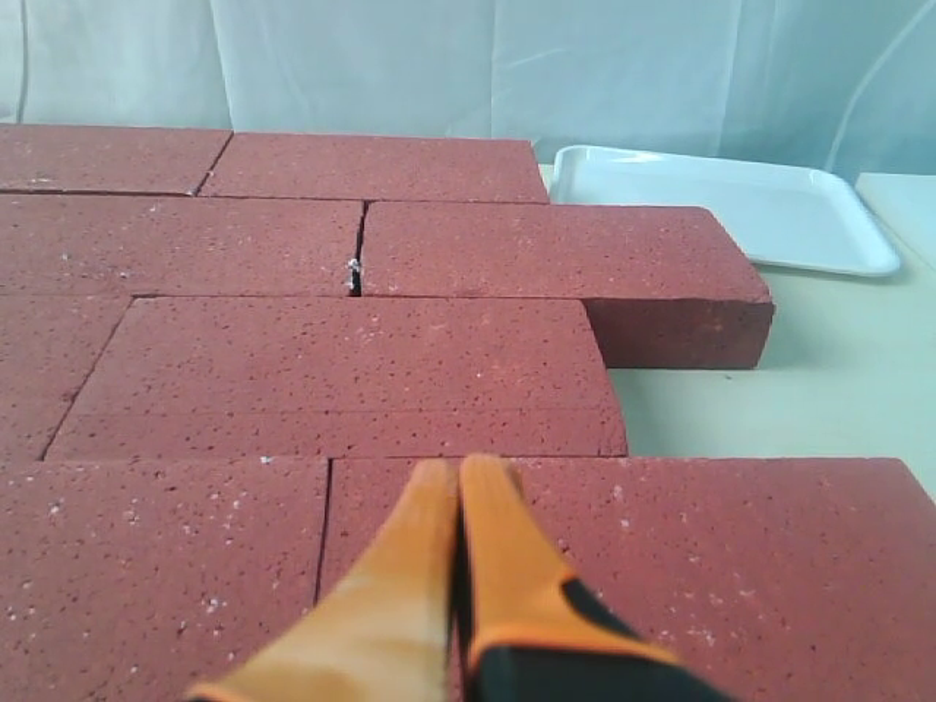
Operator: How far forward until the jaws are level with the back-row brick located at <674, 299>? Give it in inches. Leave out the unit.
Robot: 10.8
Operator: What's the left-right separation from the fingertips to the back-row brick located at <674, 299>? Give it in inches. Leave out the unit. Count right as positive.
Robot: 4.7
